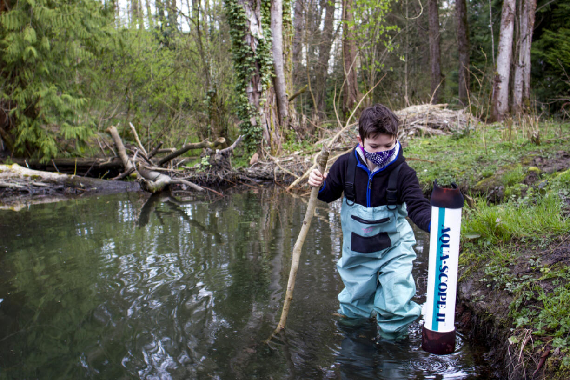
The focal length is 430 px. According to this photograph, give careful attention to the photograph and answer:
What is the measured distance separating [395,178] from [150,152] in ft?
31.1

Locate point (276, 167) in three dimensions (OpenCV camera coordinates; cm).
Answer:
(-21, -58, 1095)

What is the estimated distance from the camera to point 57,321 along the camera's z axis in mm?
3367

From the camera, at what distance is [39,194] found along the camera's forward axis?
33.3ft

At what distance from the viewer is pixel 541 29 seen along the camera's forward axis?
17.0 meters

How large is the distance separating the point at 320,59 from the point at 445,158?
46.1 feet

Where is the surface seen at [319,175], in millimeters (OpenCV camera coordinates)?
(227, -96, 2873)

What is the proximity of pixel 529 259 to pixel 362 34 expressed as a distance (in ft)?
39.0

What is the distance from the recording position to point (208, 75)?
45.1ft

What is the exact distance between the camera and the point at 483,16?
20.9 meters

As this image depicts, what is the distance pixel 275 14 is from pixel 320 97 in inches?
421

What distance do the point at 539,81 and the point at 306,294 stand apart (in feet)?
54.4

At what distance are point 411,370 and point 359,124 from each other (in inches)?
61.1

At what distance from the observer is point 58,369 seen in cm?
271

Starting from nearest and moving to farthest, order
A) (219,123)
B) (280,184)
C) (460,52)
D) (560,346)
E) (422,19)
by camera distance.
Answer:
(560,346) < (280,184) < (219,123) < (460,52) < (422,19)

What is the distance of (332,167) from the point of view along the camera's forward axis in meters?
3.14

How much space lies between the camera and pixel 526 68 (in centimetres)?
1407

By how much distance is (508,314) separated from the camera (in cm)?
269

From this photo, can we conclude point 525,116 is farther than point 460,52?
No

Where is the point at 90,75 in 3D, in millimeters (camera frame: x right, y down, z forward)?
(-5882, -3480, 13133)

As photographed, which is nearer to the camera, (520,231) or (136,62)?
(520,231)

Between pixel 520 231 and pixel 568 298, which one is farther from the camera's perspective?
pixel 520 231

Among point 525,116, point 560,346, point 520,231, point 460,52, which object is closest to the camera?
point 560,346
